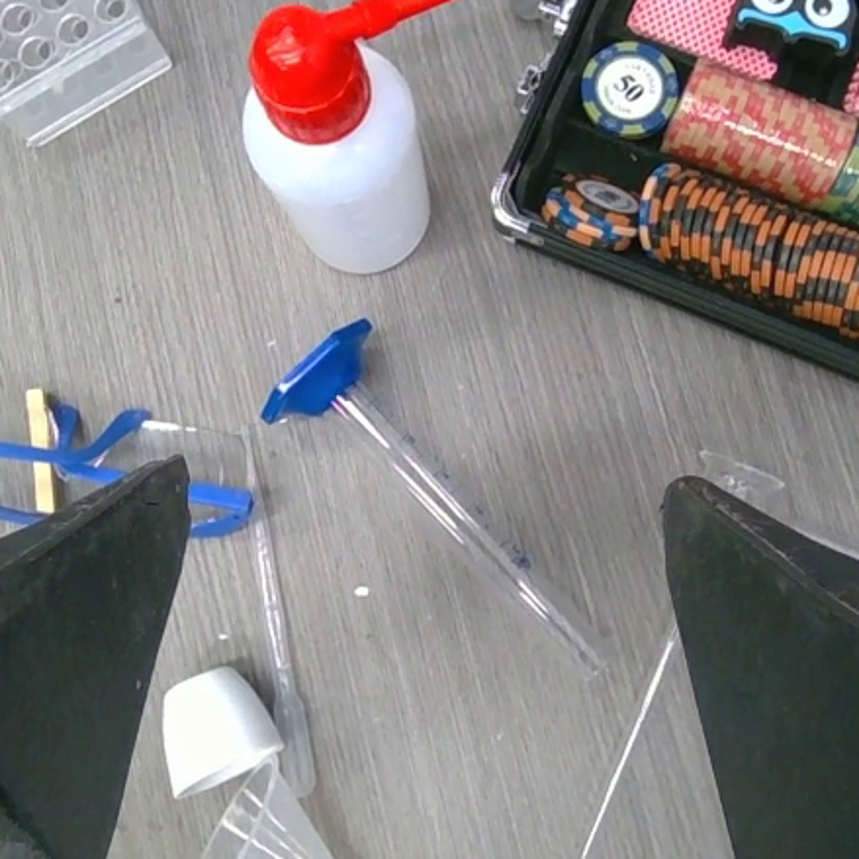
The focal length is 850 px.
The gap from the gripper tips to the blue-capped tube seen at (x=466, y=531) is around 8.4 in.
